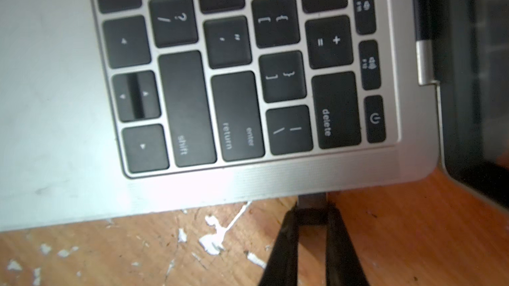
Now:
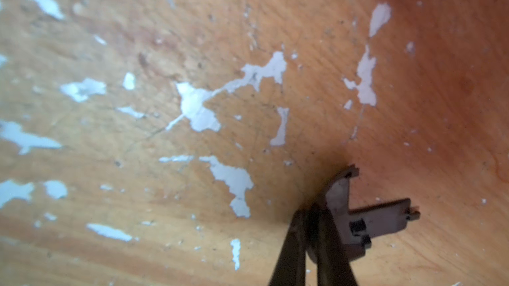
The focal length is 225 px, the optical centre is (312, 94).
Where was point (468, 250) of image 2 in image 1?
out of view
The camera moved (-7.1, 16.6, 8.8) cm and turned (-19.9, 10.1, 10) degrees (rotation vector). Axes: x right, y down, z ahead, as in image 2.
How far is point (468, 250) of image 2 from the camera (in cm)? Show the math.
Match in image 1: out of view, so can't triangulate
Depth ≈ 13.8 cm
